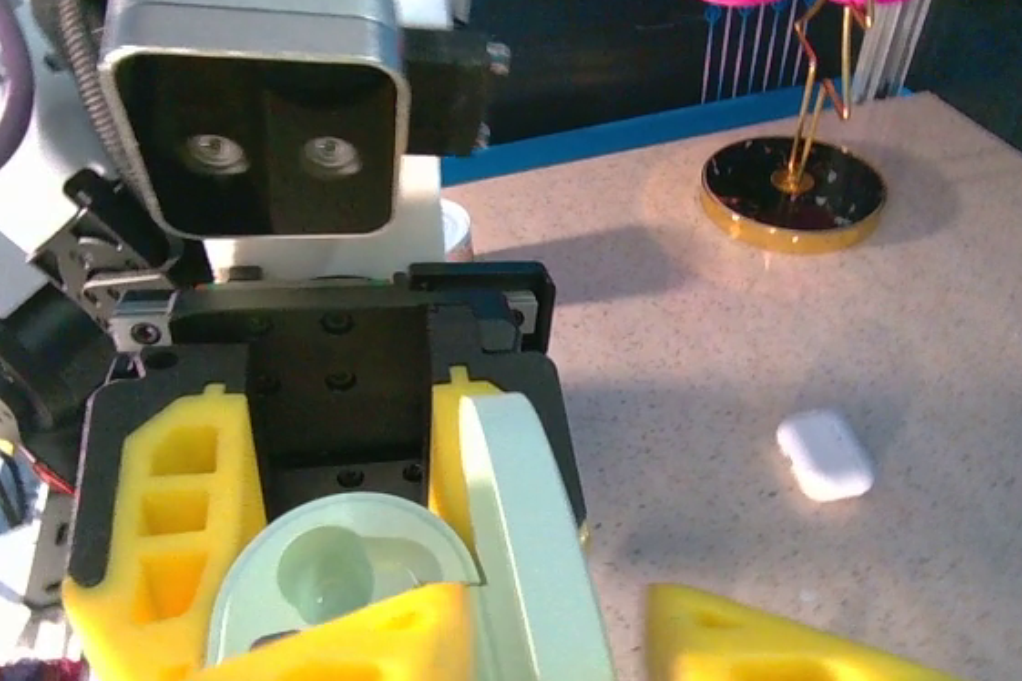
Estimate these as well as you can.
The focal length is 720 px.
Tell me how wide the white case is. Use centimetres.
4.4cm

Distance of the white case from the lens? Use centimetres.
41.1cm

